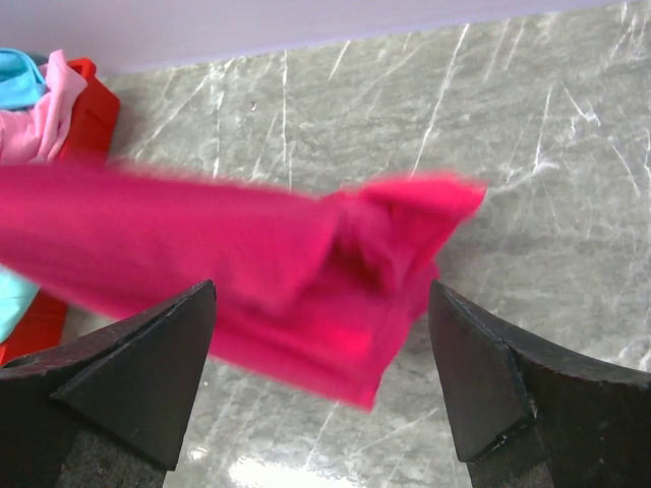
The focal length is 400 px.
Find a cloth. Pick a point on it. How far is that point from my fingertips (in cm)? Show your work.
Where the fingertips would meet: pixel (318, 291), depth ≈ 14.9 cm
Cloth: pixel (23, 86), depth ≈ 51.8 cm
Forward = object depth − fingertip depth = 51.8 − 14.9 = 36.9 cm
Right of the fingertips ≈ -40.0 cm
Down from the fingertips ≈ -22.2 cm
Total distance = √(forward² + right² + down²) = √(36.9² + (-40.0)² + (-22.2)²) = 58.8 cm
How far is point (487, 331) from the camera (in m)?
0.094
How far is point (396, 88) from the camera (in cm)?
48.2
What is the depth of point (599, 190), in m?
0.377
